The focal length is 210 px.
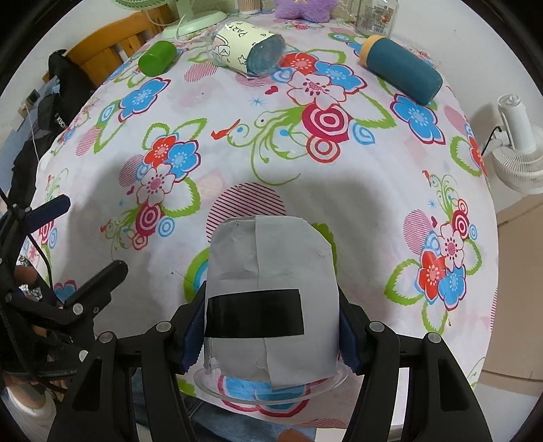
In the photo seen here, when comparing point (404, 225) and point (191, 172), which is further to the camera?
point (191, 172)

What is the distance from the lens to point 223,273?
85 millimetres

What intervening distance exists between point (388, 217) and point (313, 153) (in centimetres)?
8.0

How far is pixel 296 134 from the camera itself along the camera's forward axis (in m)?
0.17

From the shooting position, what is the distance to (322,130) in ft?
0.56

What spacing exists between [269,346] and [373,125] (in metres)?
0.21

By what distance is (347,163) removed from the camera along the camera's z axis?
0.16 meters

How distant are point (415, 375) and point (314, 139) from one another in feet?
0.59

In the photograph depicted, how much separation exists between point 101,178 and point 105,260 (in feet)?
0.33

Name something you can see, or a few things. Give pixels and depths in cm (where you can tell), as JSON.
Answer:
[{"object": "white fan", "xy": [519, 153]}, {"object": "flowered table", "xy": [272, 153], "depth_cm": 16.6}, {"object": "cup", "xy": [268, 299], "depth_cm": 7.8}]

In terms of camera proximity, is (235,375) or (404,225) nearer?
(235,375)

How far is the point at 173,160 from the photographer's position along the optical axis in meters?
0.17

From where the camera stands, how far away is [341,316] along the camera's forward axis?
8.2 centimetres

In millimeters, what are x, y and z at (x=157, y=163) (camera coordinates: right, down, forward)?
(-108, -66, 172)

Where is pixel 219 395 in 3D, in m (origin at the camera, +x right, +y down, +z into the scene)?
(-0.037, 0.120, 0.116)

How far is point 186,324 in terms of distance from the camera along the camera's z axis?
2.92 inches

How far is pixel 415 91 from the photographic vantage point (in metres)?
0.17

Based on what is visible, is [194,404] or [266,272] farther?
[194,404]
